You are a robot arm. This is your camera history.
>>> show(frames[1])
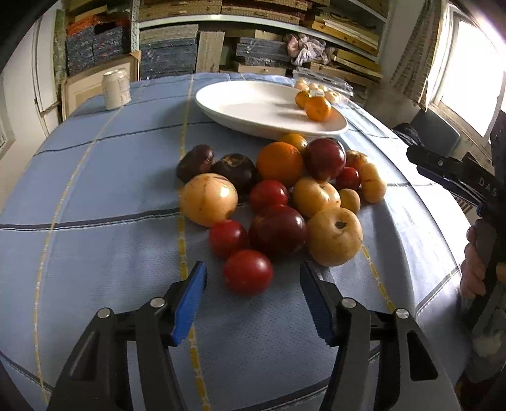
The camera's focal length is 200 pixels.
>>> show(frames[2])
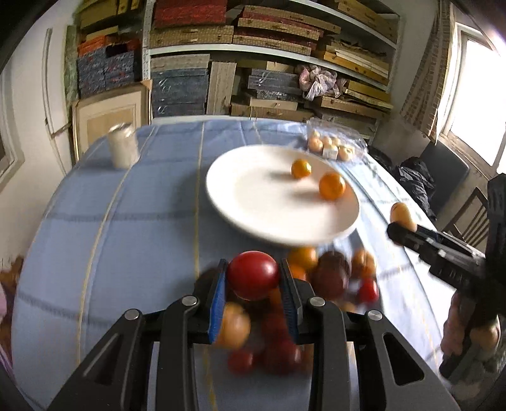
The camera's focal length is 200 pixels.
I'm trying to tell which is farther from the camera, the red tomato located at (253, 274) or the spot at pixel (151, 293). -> the spot at pixel (151, 293)
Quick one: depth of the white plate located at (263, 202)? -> 31.0cm
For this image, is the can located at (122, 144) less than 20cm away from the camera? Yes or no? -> no
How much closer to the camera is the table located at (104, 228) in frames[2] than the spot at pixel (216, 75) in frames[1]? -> 25.2cm
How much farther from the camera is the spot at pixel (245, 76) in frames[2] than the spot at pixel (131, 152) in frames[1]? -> 92.2cm
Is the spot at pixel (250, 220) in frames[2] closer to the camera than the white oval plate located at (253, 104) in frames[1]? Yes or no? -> yes
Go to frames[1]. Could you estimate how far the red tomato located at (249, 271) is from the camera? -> 11.0cm
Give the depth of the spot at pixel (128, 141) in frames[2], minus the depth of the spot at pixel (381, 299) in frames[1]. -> 18.3cm
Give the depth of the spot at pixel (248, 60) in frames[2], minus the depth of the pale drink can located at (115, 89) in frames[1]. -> 77.4cm
